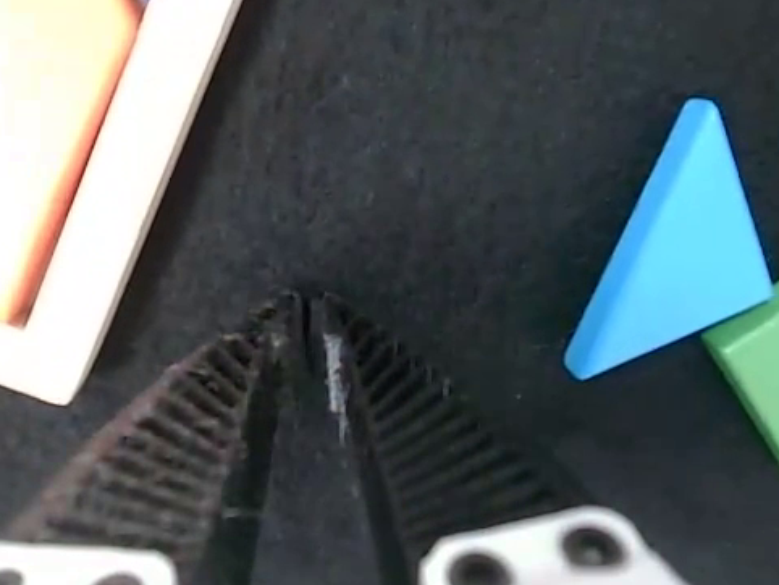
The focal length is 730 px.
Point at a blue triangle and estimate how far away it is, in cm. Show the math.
Location: (687, 269)
Edges: (623, 229), (766, 298)
Span in pixels = sqrt((766 - 623)^2 + (298 - 229)^2) = 159 px
Real span: about 2.5 cm
Distance from the camera = focal length * real span / span in pixels = 730 * 2.5 / 159 = 11.5 cm
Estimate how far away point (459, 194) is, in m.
0.121
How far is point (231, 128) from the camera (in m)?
0.116
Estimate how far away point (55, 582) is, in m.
0.073
